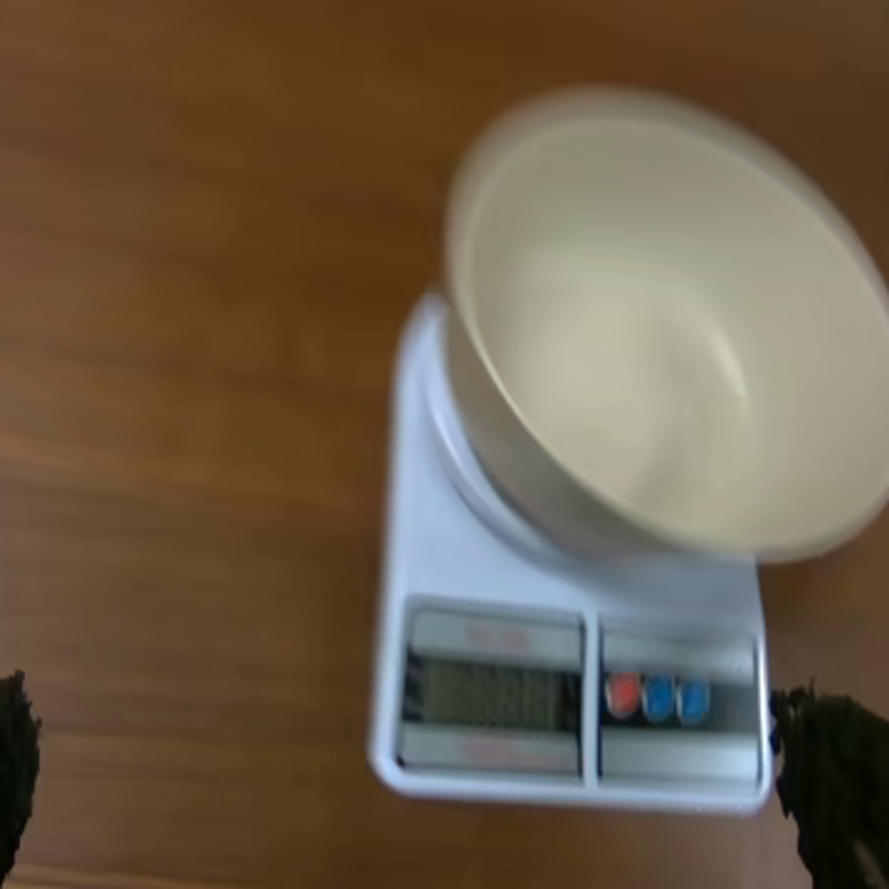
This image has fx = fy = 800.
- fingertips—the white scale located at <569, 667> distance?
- 203 millimeters away.
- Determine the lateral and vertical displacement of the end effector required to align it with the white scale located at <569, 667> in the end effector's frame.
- The gripper should go 52 millimeters right and 125 millimeters down.
